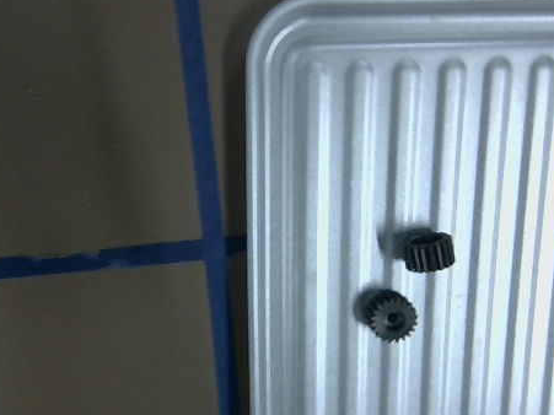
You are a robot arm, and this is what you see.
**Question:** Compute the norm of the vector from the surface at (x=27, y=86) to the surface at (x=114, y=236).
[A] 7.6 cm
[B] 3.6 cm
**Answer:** A

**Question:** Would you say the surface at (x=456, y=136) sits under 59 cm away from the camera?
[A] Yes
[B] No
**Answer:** A

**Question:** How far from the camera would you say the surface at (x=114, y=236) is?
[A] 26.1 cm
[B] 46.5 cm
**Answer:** A

